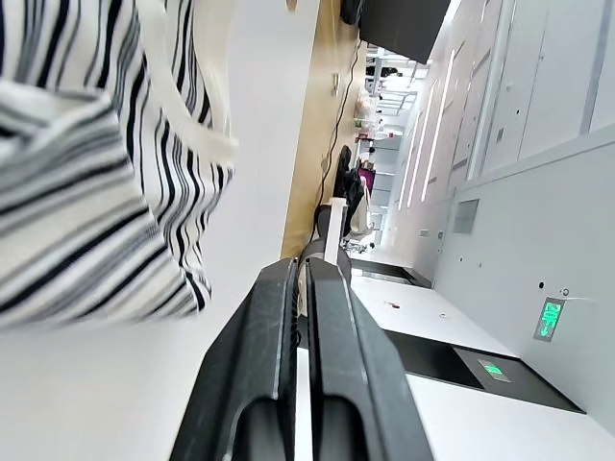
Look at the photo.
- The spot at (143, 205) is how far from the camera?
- 10 cm.
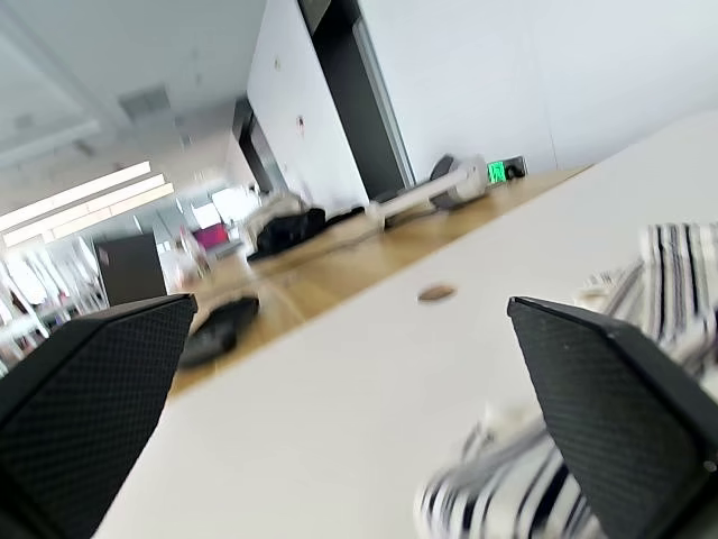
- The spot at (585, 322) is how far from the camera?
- 6 cm.
